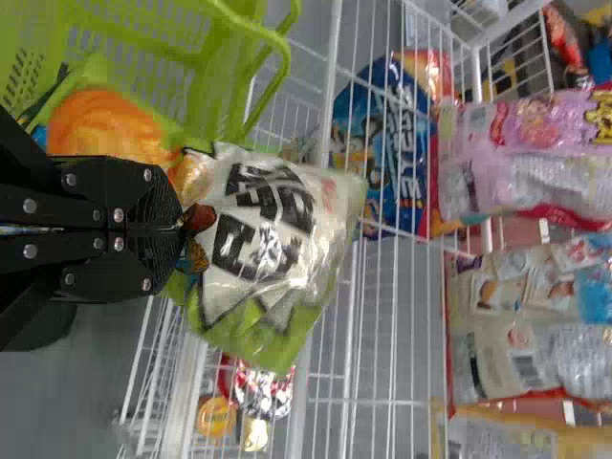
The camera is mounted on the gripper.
viewer distance to pixel [488, 191] - 14.3 in
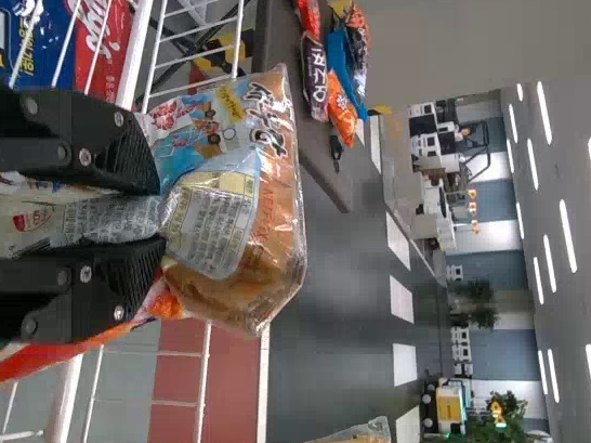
viewer distance to pixel [544, 66] - 73.8 in
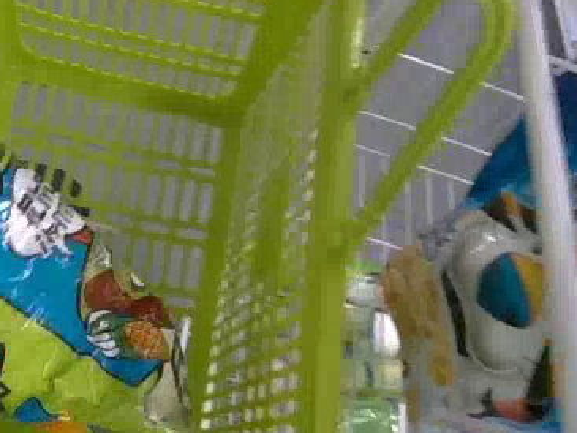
viewer distance to pixel [350, 432] - 27.9 in
